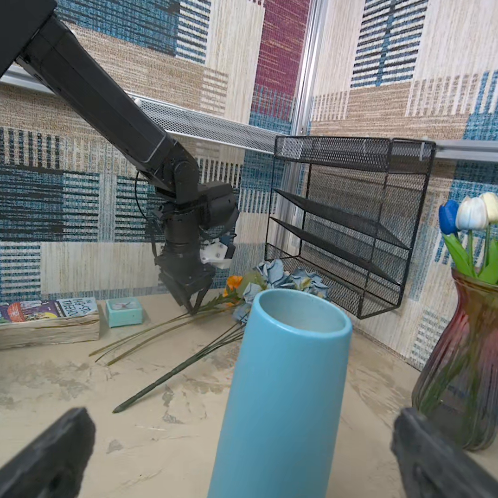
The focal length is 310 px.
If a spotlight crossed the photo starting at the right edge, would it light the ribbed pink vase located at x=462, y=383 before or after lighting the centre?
before
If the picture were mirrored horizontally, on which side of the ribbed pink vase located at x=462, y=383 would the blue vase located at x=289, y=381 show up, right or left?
right
